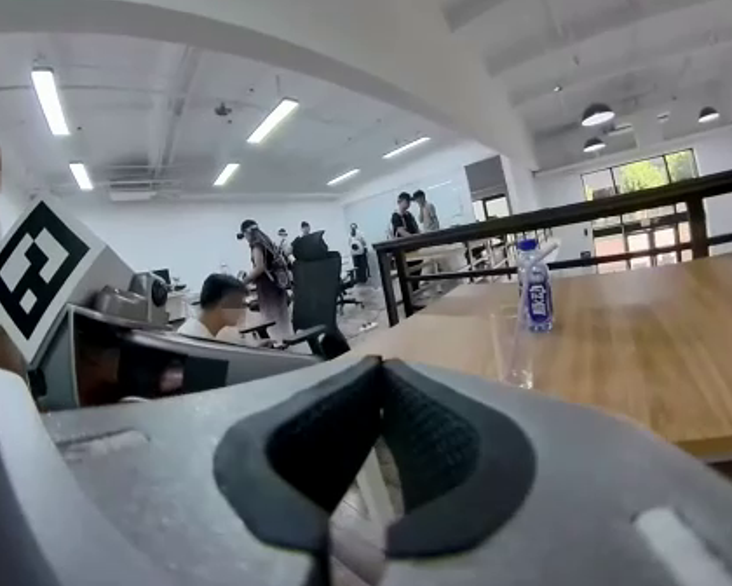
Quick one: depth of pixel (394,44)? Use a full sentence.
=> From the look of it, pixel (394,44) is 1.60 metres from the camera.
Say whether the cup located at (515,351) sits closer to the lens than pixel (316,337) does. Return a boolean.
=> True
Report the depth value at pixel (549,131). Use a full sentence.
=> Measured from the camera, pixel (549,131) is 5.16 metres away.
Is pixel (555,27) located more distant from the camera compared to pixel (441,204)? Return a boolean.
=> False
